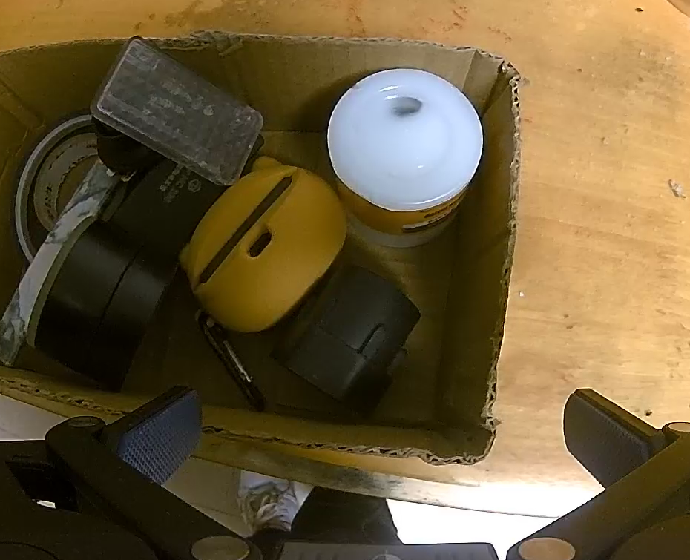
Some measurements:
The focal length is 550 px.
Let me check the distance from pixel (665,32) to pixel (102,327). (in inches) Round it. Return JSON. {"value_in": 13}
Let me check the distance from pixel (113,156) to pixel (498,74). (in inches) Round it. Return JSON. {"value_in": 6}
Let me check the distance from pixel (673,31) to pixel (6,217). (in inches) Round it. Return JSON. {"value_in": 15}
